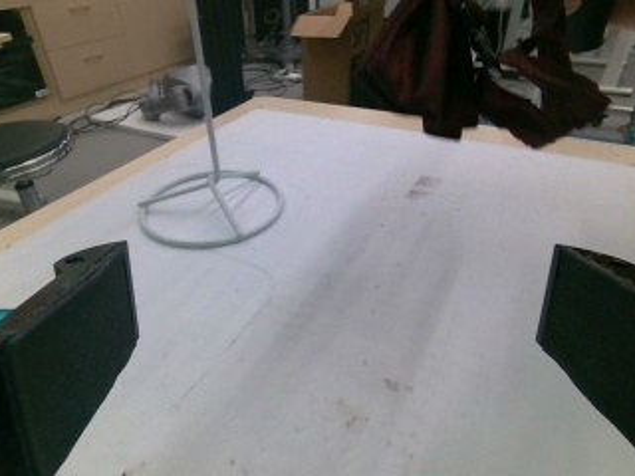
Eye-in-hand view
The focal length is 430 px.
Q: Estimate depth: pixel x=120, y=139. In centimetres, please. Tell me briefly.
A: The camera is separated from pixel x=120, y=139 by 217.9 centimetres.
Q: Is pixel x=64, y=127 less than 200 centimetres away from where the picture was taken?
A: Yep.
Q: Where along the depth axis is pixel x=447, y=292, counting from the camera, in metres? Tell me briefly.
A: Pixel x=447, y=292 has a depth from the camera of 0.310 metres.
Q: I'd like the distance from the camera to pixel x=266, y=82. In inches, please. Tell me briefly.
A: Pixel x=266, y=82 has a depth from the camera of 113.8 inches.
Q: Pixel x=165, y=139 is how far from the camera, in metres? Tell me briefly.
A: Looking through the camera, pixel x=165, y=139 is about 2.142 metres away.
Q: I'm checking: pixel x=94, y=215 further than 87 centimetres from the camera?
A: Nope.
